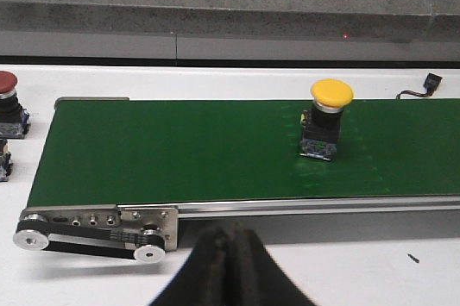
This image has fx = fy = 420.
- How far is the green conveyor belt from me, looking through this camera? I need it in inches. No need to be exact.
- About 16 inches.
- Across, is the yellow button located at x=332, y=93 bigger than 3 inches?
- No
